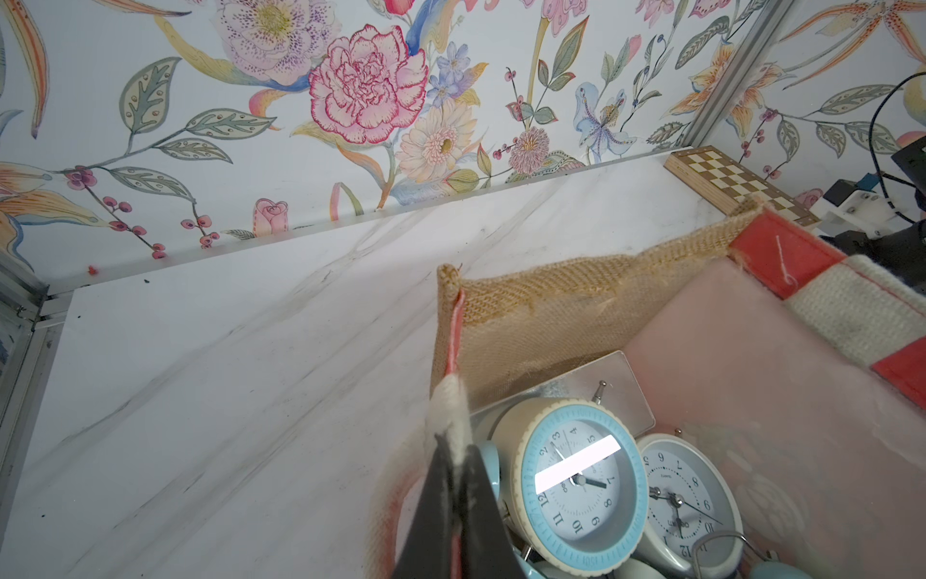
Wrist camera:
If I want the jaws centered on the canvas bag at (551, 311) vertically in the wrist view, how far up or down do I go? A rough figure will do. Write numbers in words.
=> Up by six millimetres.
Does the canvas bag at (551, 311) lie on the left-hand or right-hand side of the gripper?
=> Right.
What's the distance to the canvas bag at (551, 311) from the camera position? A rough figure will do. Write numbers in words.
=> One hundred fifty-seven millimetres.
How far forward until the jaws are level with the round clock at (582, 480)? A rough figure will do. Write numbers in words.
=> Fifty-two millimetres.
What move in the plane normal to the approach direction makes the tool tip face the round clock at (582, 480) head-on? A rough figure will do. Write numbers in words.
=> Right by sixty-eight millimetres, down by eighty-five millimetres.
